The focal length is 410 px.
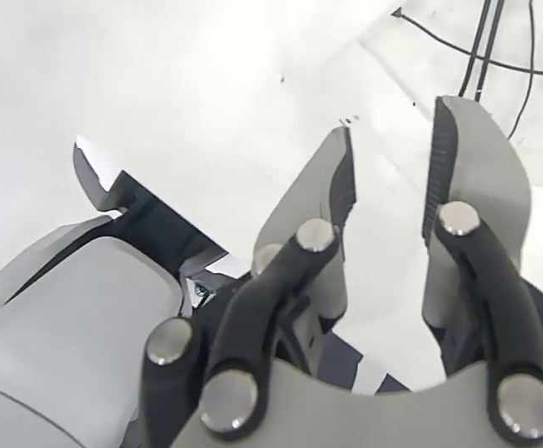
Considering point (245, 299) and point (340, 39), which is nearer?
point (245, 299)

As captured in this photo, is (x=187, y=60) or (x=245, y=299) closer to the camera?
(x=245, y=299)

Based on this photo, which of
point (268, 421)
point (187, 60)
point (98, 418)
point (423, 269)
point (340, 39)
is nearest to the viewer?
point (268, 421)

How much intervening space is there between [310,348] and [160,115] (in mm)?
232

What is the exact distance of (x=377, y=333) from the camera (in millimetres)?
361

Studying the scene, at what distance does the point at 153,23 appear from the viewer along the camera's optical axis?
0.23m

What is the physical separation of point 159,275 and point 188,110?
366mm

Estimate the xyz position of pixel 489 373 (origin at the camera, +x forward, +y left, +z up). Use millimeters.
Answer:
(62, -34, -24)

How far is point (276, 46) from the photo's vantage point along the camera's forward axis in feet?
0.64

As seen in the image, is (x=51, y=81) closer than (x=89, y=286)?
Yes

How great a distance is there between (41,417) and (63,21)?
0.38 m

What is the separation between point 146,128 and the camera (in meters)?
0.30

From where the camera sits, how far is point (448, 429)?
0.193ft

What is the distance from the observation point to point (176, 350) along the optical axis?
3.16 inches

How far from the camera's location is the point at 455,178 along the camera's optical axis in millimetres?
92

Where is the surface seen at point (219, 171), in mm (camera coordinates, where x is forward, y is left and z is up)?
(297, 32, 36)

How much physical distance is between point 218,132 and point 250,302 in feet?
0.66

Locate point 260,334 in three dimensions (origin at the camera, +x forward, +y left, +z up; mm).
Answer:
(75, 1, -18)

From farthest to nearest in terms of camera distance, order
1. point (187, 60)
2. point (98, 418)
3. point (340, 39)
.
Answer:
point (98, 418) → point (187, 60) → point (340, 39)

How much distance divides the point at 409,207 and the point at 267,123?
0.320 ft

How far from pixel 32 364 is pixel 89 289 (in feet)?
0.29

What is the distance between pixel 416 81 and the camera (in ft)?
0.55

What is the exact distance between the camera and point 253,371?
2.76 inches
